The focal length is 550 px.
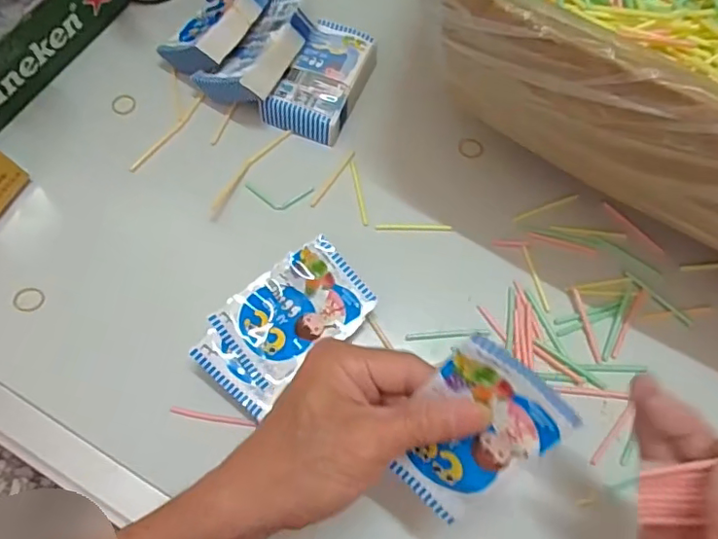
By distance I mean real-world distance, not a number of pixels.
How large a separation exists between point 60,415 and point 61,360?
50mm

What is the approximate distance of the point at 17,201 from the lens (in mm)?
452

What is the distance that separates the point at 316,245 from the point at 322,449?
7.25 inches

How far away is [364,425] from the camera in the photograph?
0.856ft

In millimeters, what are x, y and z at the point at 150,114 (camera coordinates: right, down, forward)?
(-180, -134, 483)

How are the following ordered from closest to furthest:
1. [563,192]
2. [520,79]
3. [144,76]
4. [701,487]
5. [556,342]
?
[701,487] < [520,79] < [556,342] < [563,192] < [144,76]

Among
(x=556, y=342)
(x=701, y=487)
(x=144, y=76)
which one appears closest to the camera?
(x=701, y=487)

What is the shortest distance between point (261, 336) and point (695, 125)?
0.29m

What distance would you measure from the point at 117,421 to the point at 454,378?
349 millimetres

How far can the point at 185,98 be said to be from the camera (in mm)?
492

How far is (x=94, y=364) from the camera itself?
48.5 centimetres

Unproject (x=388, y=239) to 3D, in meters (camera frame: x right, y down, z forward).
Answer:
(0.025, -0.024, 0.448)

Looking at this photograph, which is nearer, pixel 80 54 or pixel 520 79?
pixel 520 79

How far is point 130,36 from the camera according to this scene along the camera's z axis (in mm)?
526

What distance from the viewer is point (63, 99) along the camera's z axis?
19.50 inches

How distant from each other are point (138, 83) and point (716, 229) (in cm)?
47.4

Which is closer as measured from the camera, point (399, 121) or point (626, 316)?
point (626, 316)

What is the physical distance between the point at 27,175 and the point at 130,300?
127mm

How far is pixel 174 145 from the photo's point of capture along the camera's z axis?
1.564 ft

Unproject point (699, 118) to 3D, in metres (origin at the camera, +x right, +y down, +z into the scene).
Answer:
(0.173, -0.077, 0.273)

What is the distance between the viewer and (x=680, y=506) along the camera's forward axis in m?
0.25

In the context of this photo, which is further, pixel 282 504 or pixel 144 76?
pixel 144 76

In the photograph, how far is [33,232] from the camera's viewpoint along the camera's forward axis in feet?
1.51
